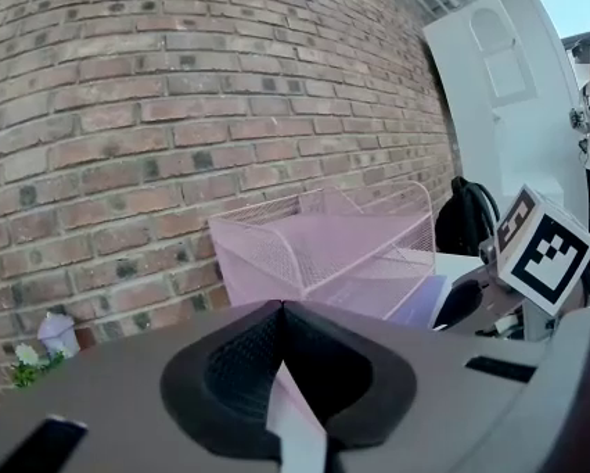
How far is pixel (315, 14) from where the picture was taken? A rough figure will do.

approximately 48cm

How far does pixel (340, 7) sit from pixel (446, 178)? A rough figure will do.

approximately 108cm

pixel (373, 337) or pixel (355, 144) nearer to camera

pixel (373, 337)

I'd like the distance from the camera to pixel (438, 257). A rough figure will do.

approximately 59cm

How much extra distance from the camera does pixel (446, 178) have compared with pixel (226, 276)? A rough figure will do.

approximately 66cm

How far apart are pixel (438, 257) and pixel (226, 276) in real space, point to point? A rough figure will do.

approximately 61cm

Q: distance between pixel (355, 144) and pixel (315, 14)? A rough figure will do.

approximately 50cm

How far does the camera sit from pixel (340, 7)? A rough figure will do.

approximately 53cm

